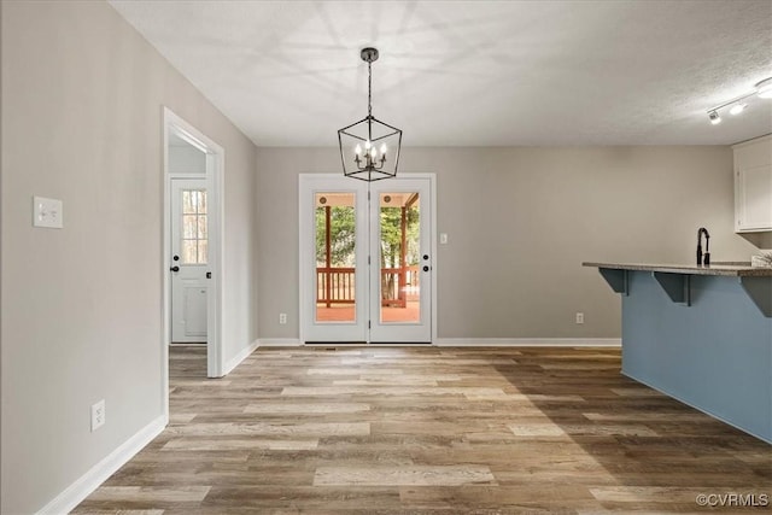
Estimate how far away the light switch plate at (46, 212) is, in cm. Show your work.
Endpoints: (48, 197), (48, 228)
Real span ≈ 12.8 cm
Apparent span = 228 - 197 = 31 px
Focal length ≈ 420 px
Depth = focal length * real span / apparent span = 420 * 12.8 / 31 = 173.4 cm
